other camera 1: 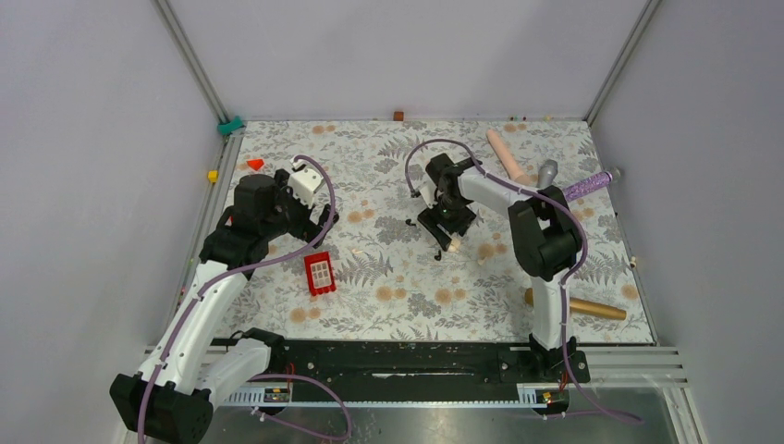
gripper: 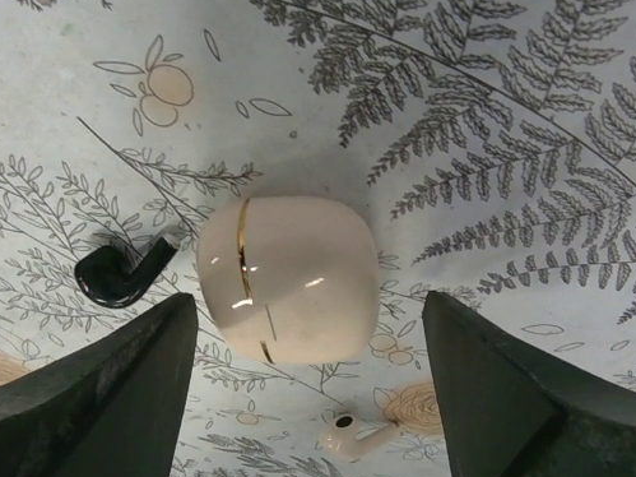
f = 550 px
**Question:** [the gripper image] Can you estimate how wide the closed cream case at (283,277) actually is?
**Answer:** 1.7 in

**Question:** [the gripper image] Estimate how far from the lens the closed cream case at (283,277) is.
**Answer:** 4.9 in

